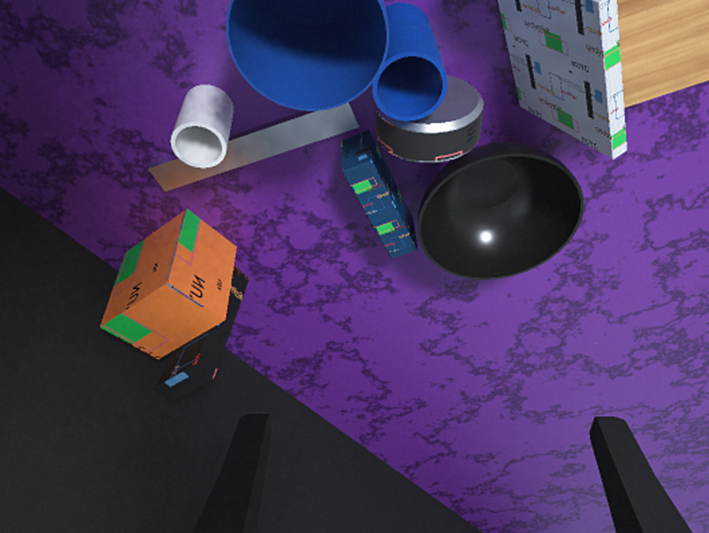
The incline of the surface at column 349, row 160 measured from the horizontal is 90°.
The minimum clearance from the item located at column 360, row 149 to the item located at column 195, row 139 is 9.6 centimetres.
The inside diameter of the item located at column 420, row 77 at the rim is 4.6 centimetres.
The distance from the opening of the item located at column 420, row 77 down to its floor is 7.9 centimetres.
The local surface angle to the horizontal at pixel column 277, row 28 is 88°.
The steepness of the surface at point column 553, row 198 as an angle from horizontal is 55°.
